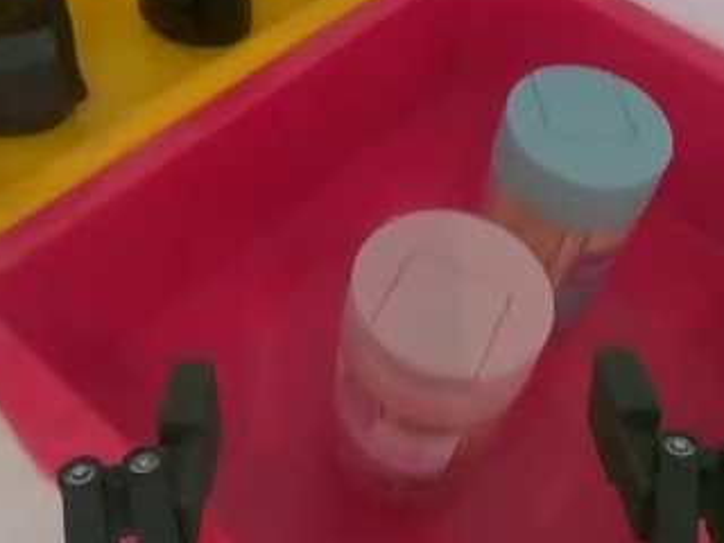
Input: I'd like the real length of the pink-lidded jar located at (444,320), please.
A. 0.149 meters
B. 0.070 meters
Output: B.
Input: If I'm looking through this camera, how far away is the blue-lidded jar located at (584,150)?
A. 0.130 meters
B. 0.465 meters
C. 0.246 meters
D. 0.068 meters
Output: C.
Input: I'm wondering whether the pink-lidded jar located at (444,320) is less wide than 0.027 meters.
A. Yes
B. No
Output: B.
